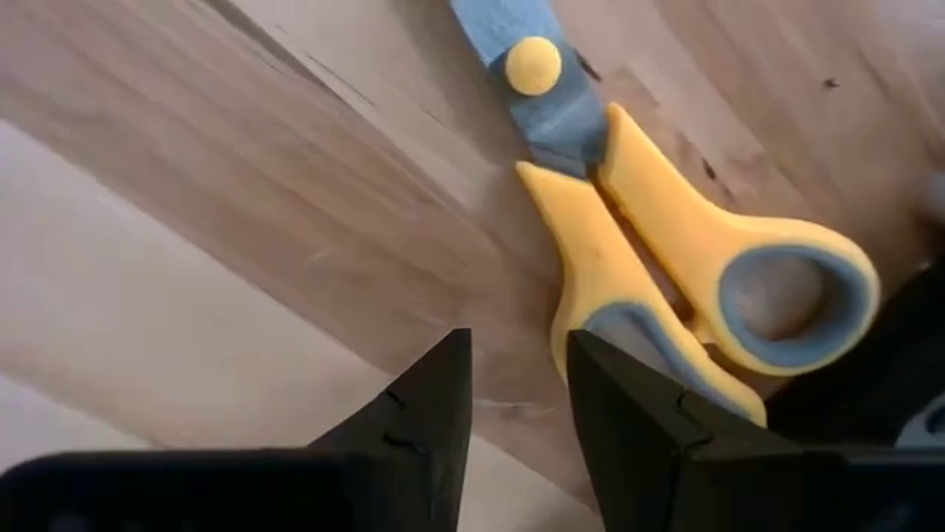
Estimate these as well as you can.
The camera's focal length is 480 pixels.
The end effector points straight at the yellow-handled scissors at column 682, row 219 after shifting 3 centimetres right and 3 centimetres up.
